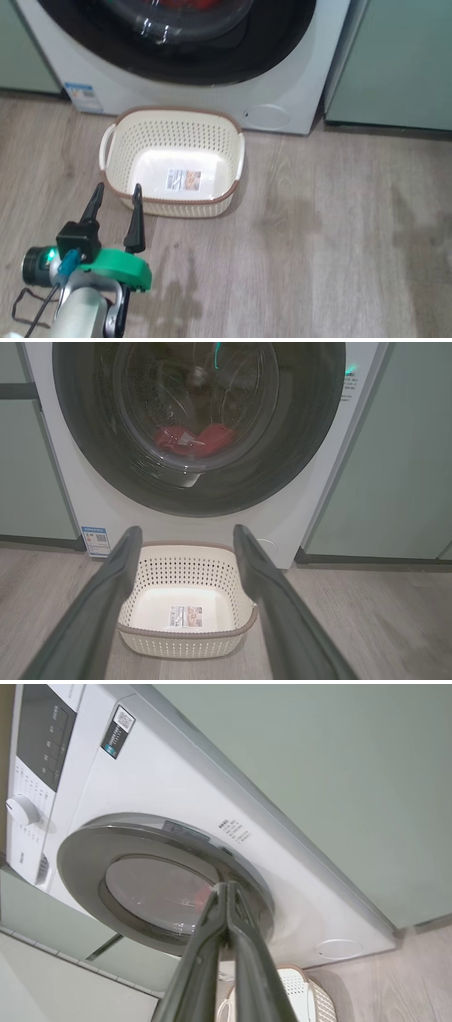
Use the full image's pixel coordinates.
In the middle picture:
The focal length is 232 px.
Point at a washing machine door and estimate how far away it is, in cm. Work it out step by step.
Location: (299, 464)
Edges: (69, 429), (329, 429)
Size in pixels = 329 - 69 = 260 px
True size ~ 49.9 cm
Distance = focal length * true size / size in pixels = 232 * 49.9 / 260 = 44.5 cm
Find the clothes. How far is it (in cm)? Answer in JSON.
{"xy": [194, 440], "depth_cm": 58.7}
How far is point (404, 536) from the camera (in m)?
0.641
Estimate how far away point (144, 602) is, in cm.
64.6
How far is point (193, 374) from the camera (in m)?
0.467
